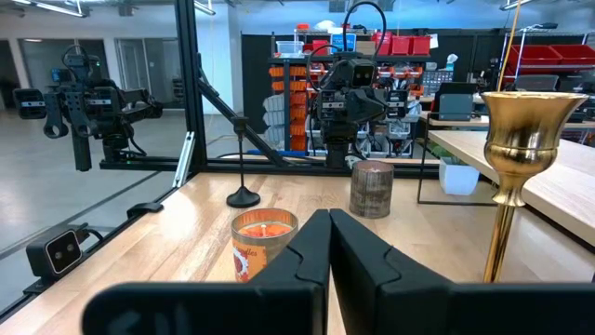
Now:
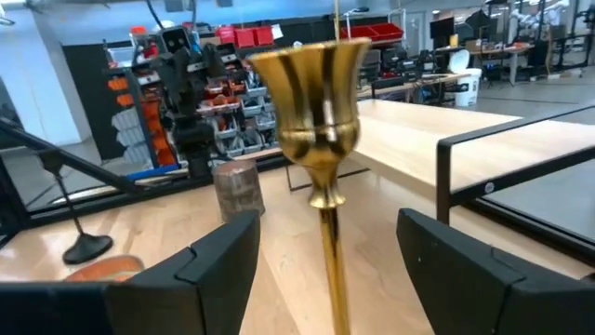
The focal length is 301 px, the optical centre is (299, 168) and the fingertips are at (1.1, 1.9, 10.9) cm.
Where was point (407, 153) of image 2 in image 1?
[574, 195]
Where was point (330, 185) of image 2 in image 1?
[517, 189]
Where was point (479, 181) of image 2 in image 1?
out of view
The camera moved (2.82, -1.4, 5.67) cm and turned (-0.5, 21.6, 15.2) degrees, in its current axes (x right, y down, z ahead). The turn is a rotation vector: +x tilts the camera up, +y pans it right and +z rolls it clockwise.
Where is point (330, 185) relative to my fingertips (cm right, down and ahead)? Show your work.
In image 1: (517, 189)
Lens distortion: small
Without the rotation = (517, 189) rotated by (0.5, -21.6, -15.2) degrees = (375, 148)
Parallax in x = 375 - 330 = 45 px
Pixels from centre = 375 - 299 = 76 px
Depth = (focal length * move right - pixels from centre * move ahead) / parallax = (301 * 2.82 - 76 * 5.67) / 45 = (848.82 - 430.92) / 45 = 417.9 / 45 = 9.3 cm
Right of the camera = (x - centre x) * depth / focal length = (330 - 299) * 9.3 / 301 = 1.0 cm
Down from the camera = (y - centre y) * depth / focal length = (185 - 168) * 9.3 / 301 = 0.5 cm
From the fingertips = (right, down, depth) - fingertips = (1.0, 0.5, 9.3) - (1.1, 1.9, 10.9) = (-0.1, -1.4, -1.6) cm
If I closed now, would that point be between the fingertips? no
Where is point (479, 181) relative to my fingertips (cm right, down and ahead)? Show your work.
In image 1: out of view, so can't triangulate
Depth: about 20.1 cm
Right of the camera = (x - centre x) * depth / focal length = (479 - 299) * 20.1 / 301 = 12.0 cm
Down from the camera = (y - centre y) * depth / focal length = (181 - 168) * 20.1 / 301 = 0.9 cm
From the fingertips = (right, down, depth) - fingertips = (12.0, 0.9, 20.1) - (1.1, 1.9, 10.9) = (10.9, -1.0, 9.2) cm
If I closed now, would that point be between the fingertips? no
